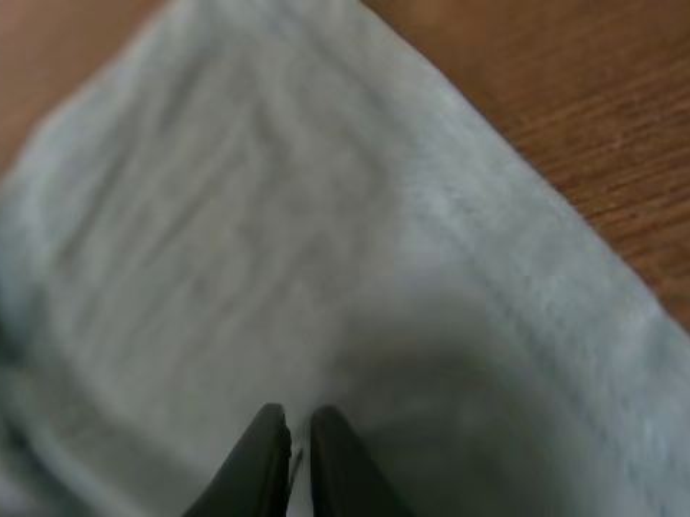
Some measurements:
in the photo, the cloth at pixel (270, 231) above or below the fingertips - above
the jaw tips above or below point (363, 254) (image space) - below
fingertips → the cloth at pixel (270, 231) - 2in
